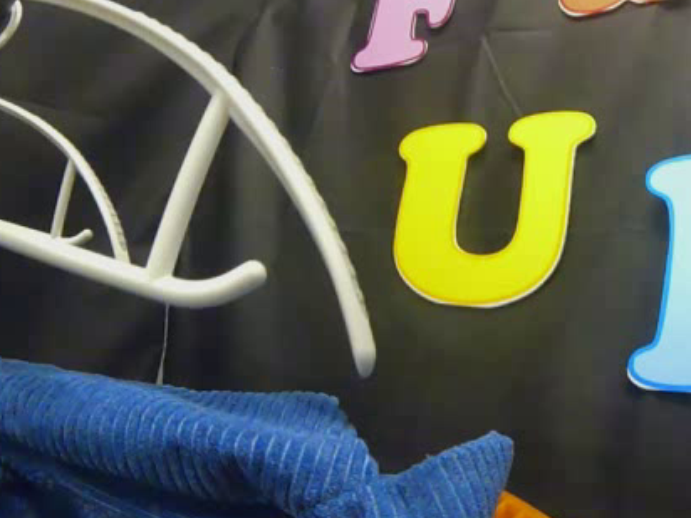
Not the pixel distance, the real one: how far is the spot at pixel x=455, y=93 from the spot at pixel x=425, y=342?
444 mm
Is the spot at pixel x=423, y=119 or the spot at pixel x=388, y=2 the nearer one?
the spot at pixel x=423, y=119
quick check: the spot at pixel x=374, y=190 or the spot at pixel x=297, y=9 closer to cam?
the spot at pixel x=374, y=190
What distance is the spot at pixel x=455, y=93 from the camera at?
803 mm
